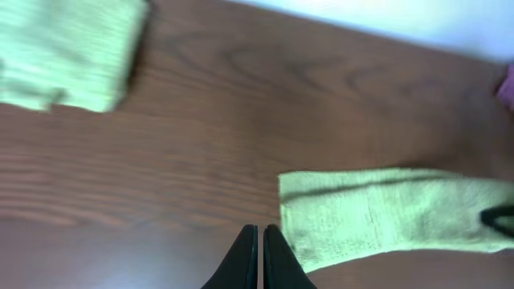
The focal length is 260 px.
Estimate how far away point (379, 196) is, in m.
0.40
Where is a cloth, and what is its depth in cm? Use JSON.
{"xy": [366, 213], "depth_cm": 38.9}
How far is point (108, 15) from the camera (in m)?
0.29
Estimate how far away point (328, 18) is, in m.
0.46
